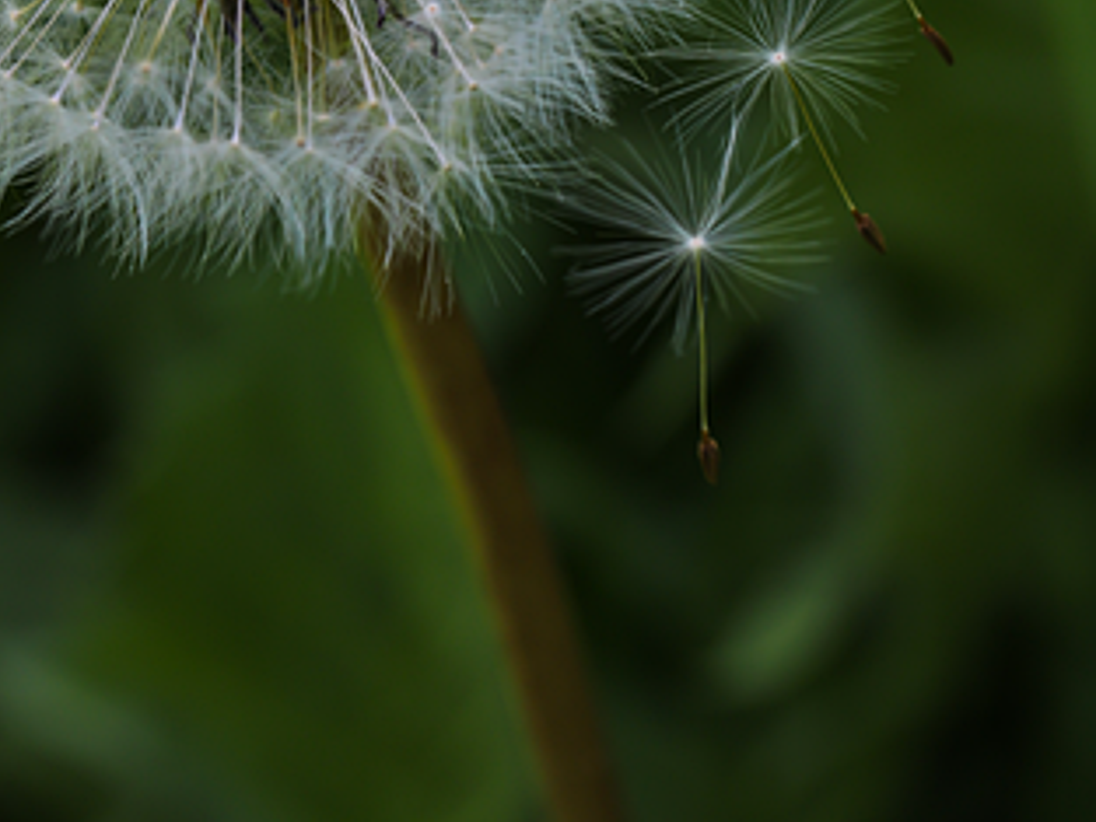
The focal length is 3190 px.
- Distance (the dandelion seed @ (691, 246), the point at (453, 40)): 1.2 centimeters.
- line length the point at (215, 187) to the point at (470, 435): 1.5 centimeters.
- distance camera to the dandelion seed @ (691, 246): 12.1 centimeters.
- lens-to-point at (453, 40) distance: 12.3 centimeters.
